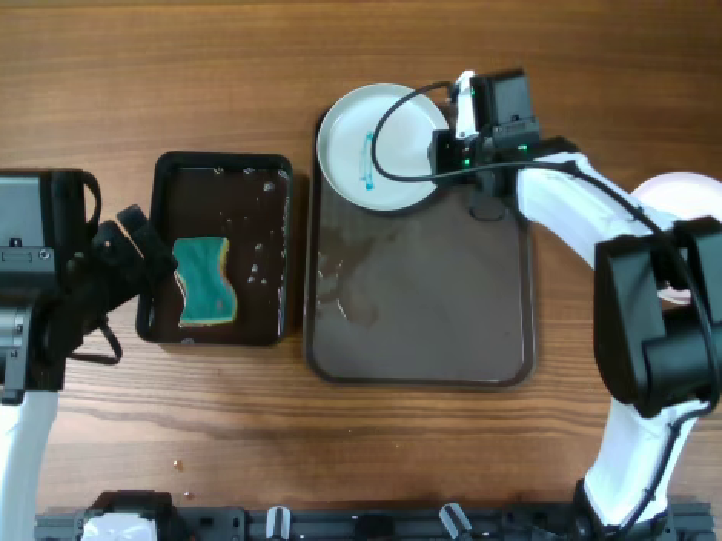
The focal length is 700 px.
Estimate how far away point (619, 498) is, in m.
0.640
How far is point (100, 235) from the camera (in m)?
0.584
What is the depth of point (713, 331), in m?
0.509
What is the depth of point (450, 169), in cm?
86.0
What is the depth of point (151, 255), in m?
0.611
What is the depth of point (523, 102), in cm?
72.9
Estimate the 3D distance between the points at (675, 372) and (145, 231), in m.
0.436
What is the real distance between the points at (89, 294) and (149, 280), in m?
0.081
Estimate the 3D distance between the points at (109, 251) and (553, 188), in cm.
39.0
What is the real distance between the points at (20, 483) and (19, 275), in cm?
13.4
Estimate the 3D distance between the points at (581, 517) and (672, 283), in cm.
28.6
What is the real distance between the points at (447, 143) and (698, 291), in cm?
38.5
